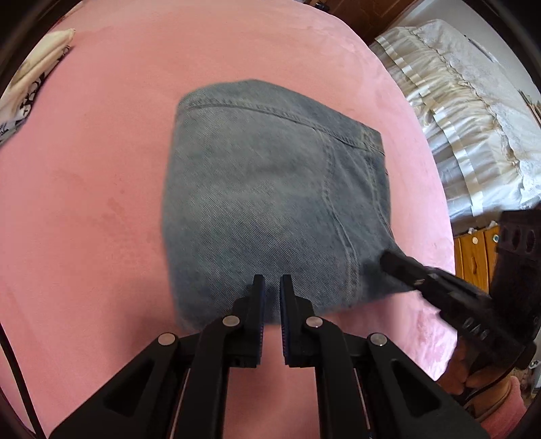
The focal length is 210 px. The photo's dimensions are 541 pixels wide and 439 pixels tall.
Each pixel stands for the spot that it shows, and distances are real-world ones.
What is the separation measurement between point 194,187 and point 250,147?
0.188 ft

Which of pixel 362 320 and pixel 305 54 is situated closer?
pixel 362 320

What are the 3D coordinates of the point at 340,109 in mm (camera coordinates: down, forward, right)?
(-191, 280, 116)

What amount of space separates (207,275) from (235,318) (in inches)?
2.48

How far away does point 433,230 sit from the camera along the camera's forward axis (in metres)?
0.328

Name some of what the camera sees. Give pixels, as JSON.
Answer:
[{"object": "pink bed", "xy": [85, 219]}]

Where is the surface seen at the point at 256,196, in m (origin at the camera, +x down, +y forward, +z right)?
(-0.024, 0.156, -0.010)

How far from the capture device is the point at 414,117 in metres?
0.479

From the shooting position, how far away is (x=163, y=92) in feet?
0.555

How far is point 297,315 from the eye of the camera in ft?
0.268

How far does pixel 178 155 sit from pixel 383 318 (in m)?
0.284

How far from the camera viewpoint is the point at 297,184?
7.03 inches

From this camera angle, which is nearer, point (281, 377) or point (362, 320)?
point (281, 377)

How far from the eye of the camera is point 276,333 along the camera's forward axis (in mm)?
161

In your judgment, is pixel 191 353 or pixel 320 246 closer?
pixel 191 353

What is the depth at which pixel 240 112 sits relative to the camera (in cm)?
16.8

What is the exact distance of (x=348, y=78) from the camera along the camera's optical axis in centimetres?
33.9

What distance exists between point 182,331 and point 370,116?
0.436 meters
